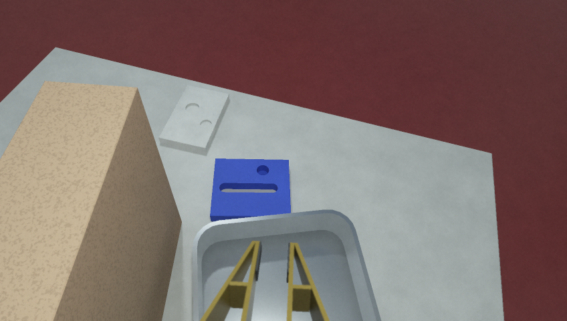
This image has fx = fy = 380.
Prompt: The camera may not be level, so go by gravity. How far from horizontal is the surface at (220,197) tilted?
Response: around 0°

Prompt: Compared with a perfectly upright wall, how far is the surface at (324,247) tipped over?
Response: around 90°

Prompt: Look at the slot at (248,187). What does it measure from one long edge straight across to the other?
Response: around 15 mm

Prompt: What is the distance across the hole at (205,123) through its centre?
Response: around 17 mm

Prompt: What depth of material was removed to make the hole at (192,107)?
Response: around 4 mm

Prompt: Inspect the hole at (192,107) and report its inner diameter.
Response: around 22 mm

